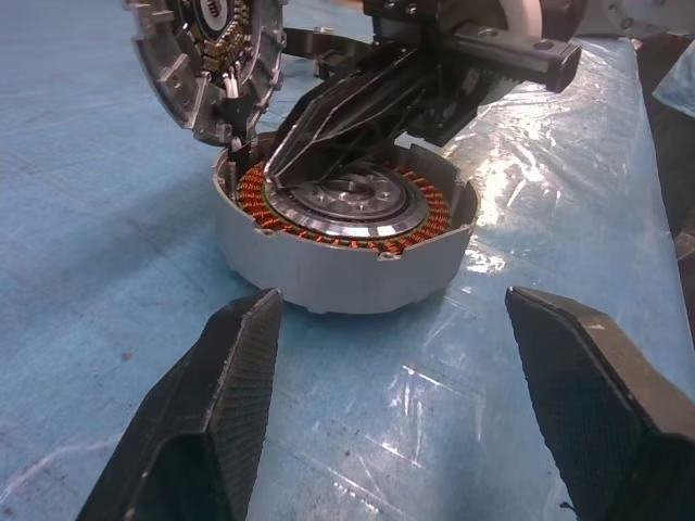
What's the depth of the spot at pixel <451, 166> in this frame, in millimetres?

Around 163 mm

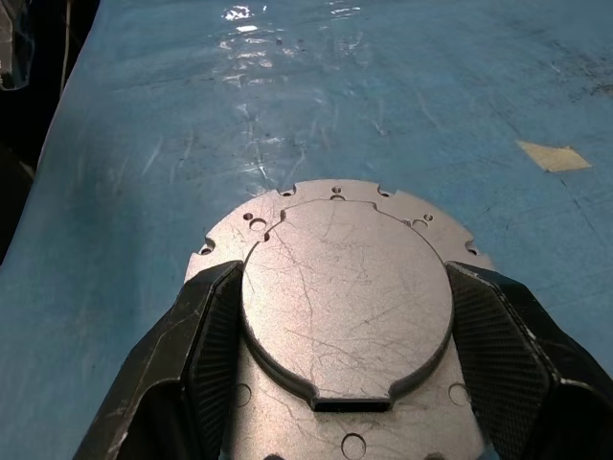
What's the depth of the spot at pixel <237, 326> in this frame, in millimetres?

Around 90 mm

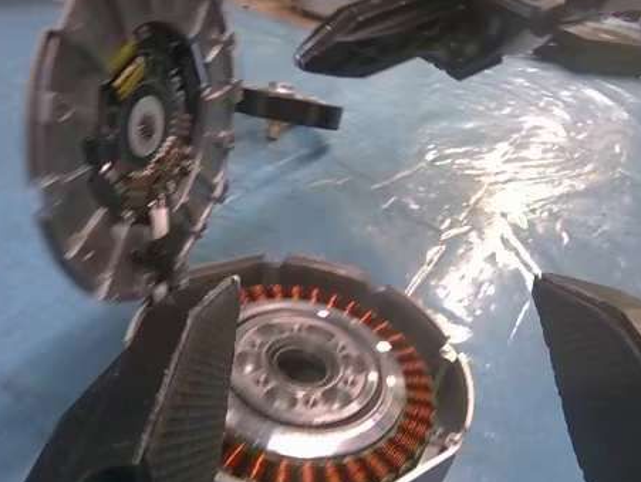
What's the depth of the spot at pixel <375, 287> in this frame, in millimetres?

Around 188 mm

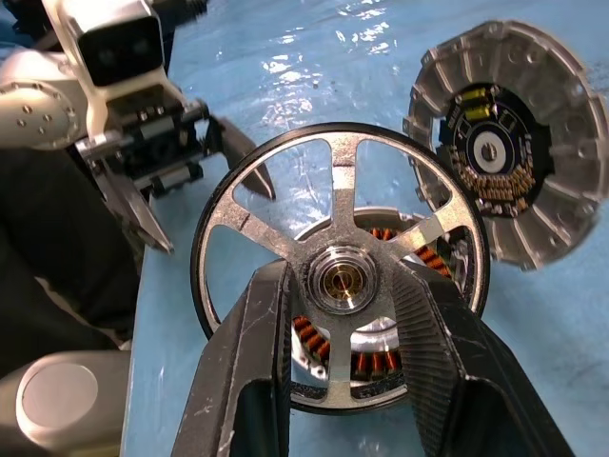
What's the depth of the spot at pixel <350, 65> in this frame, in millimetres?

Around 371 mm

